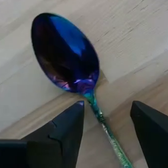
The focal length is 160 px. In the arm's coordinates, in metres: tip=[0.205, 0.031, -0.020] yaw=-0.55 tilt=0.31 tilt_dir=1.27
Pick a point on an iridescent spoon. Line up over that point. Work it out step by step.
Iridescent spoon: at (67, 54)
Going straight down, the gripper lands at: (112, 108)
Offset right in the image ≈ -0.026 m
Offset up in the image ≈ 0.035 m
Image right, in the arm's axes = (cos(yaw), sin(yaw)) = (cos(-0.55), sin(-0.55)) = (0.853, -0.523)
Image up, in the arm's axes = (-sin(yaw), cos(yaw)) = (0.523, 0.853)
Move = offset right × image right + offset up × image up = -0.026 × (0.853, -0.523) + 0.035 × (0.523, 0.853) = (-0.004, 0.043) m
New position = tip + move = (0.205, 0.031) + (-0.004, 0.043) = (0.201, 0.074) m
Length of the move = √((-0.004)² + 0.043²) = 0.043 m
Lined up already (within 0.02 m)? 0.043 ≥ 0.02, so no
